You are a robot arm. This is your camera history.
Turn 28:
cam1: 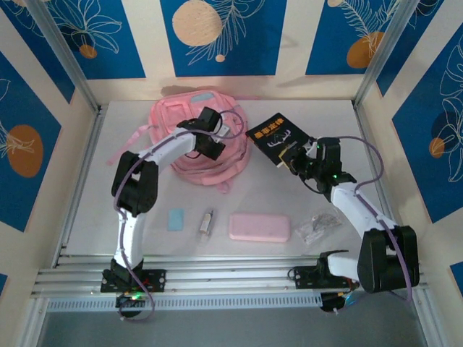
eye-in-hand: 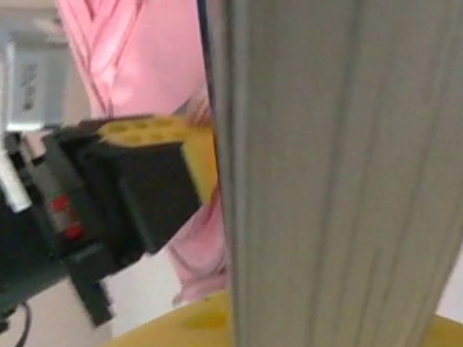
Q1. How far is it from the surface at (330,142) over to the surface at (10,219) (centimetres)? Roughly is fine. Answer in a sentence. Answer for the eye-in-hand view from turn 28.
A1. The distance is about 26 centimetres.

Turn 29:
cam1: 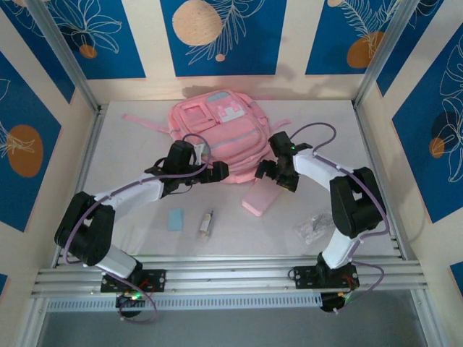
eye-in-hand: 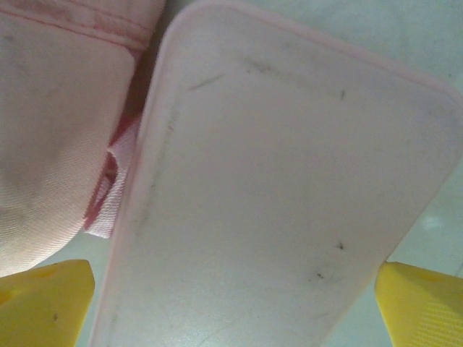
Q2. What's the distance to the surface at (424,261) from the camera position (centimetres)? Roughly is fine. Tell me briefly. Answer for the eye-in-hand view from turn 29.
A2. 11 centimetres or so.

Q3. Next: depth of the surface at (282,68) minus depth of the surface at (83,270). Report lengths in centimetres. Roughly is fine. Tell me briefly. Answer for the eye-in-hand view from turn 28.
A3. Roughly -23 centimetres.

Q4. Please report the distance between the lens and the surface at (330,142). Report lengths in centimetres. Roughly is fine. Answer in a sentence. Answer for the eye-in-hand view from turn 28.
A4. It's 5 centimetres away.

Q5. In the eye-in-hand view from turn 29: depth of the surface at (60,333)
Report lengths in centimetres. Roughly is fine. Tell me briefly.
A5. Depth: 8 centimetres.

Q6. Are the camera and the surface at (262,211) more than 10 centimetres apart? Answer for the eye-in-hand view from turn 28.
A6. no

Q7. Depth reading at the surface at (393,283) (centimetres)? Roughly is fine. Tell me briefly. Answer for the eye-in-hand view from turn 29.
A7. Around 8 centimetres.

